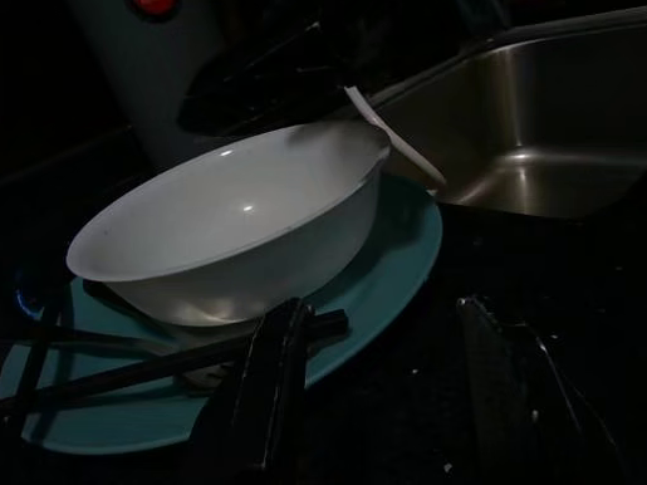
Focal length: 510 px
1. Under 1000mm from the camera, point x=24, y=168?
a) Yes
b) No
a
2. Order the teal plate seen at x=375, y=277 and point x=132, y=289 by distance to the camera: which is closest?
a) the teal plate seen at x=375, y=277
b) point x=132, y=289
b
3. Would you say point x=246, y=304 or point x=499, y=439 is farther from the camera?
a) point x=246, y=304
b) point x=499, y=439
a
